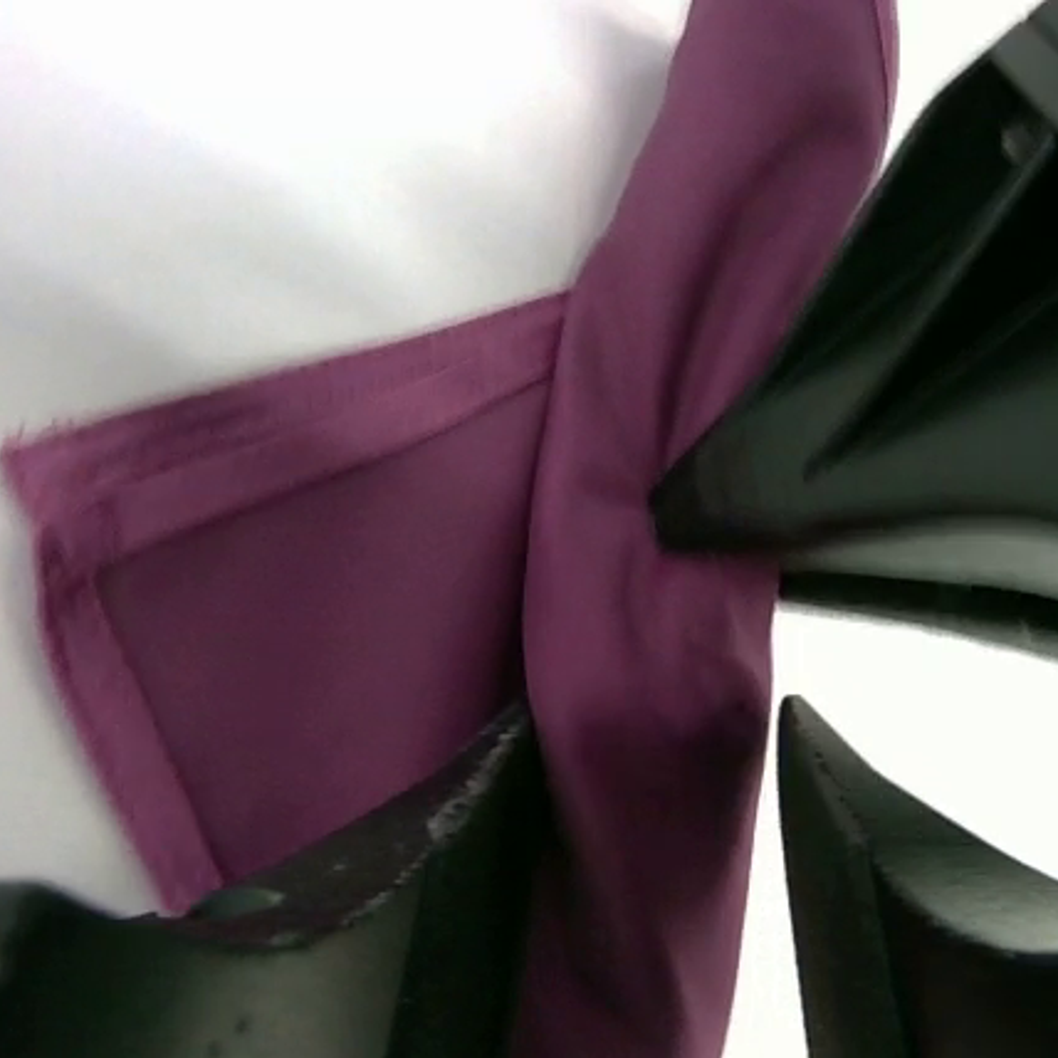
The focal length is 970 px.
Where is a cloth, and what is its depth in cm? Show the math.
Location: (302, 567)
Edges: (5, 469), (771, 607)
Span in pixels = √((771 − 5)² + (607 − 469)²) = 778 px
Physical span ≈ 10.9 cm
Depth = focal length × physical span ÷ span in pixels = 970 × 10.9 ÷ 778 = 13.6 cm
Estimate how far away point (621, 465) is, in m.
0.159
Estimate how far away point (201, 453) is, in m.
0.135
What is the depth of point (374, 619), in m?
0.145
